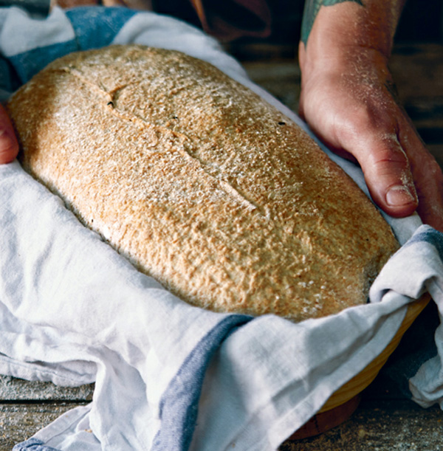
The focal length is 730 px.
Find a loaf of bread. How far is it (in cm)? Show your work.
Location: (199, 184)
Opposite edges: (28, 83), (371, 281)
Size in the image = √((371 − 28)² + (281 − 83)²) = 396 px
Physical size ≈ 26.0 cm
Distance from the camera = focal length × physical size ÷ size in the image = 730 × 26.0 ÷ 396 = 47.9 cm
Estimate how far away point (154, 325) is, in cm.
40.8
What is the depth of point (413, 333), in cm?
47.6
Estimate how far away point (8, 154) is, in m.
0.540
